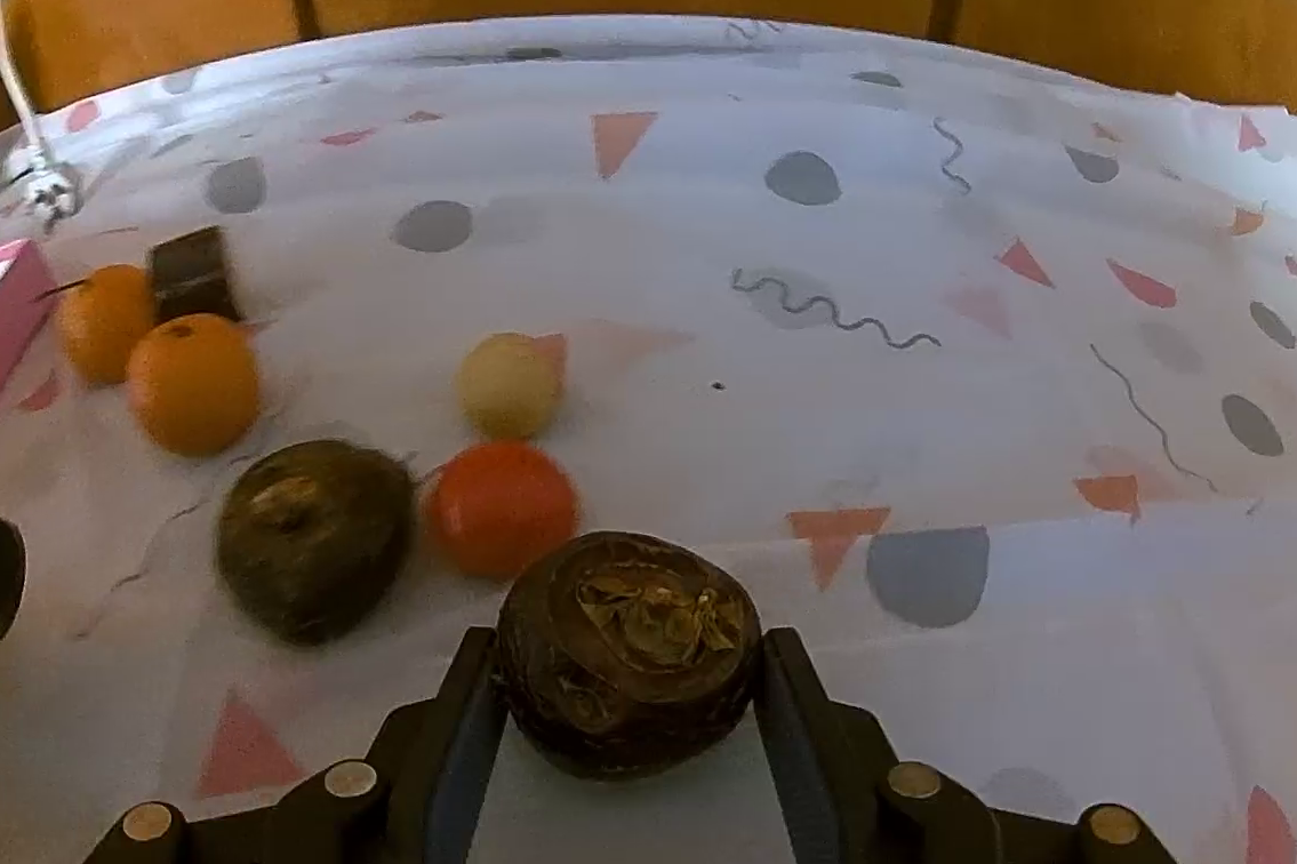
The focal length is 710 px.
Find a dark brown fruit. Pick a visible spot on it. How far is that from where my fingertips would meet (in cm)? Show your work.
Where the fingertips would meet: pixel (635, 651), depth: about 12.9 cm
Dark brown fruit: pixel (629, 672), depth: about 10.3 cm
Forward = object depth - fingertip depth = 10.3 - 12.9 = -2.6 cm
Right of the fingertips: about -0.1 cm
Down from the fingertips: about -0.4 cm
Total distance = sqrt(forward^2 + right^2 + down^2) = sqrt((-2.6)^2 + (-0.1)^2 + (-0.4)^2) = 2.6 cm
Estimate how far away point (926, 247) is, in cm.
23.2
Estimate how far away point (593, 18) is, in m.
0.337
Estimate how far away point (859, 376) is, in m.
0.192
